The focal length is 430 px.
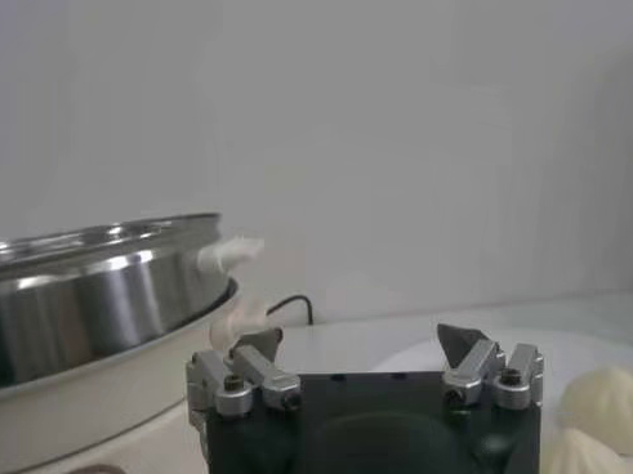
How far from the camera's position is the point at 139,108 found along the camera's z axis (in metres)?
0.682

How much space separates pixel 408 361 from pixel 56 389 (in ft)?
1.135

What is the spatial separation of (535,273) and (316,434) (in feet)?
2.046

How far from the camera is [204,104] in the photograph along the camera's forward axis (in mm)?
668

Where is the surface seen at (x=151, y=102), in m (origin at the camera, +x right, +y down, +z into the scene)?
(-0.253, -0.207, 0.678)

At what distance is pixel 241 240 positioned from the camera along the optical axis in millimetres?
395

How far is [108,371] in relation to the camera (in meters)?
0.292

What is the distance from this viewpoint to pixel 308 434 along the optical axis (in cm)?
13.1

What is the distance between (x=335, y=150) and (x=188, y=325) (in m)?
0.401

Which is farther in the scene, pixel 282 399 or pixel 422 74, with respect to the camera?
pixel 422 74

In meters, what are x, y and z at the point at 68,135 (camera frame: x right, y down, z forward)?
(-0.391, -0.160, 0.704)

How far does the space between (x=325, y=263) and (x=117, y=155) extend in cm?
37.2

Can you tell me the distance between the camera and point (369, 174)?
0.655m

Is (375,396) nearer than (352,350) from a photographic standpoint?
Yes

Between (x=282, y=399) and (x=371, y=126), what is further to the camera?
(x=371, y=126)

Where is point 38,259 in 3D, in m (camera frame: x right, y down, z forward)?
(-0.172, 0.014, 0.275)

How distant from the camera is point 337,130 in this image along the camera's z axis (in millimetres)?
650

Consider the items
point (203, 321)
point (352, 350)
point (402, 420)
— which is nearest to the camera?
point (402, 420)

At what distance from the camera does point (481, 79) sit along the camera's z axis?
0.611 metres

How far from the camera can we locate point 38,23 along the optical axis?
26.68 inches

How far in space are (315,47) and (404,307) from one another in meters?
0.424

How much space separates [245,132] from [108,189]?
0.807ft

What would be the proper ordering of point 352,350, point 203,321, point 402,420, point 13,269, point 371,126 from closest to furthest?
point 402,420 → point 13,269 → point 203,321 → point 352,350 → point 371,126
